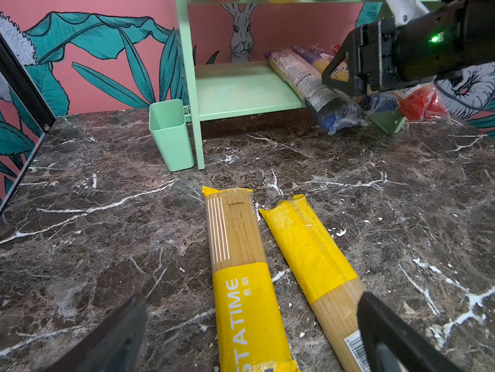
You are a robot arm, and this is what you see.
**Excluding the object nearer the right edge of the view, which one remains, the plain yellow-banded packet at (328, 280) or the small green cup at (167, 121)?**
the small green cup

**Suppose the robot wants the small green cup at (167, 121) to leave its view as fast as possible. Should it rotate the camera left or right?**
right

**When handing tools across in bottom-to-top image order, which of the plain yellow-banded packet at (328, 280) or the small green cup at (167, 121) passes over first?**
the plain yellow-banded packet

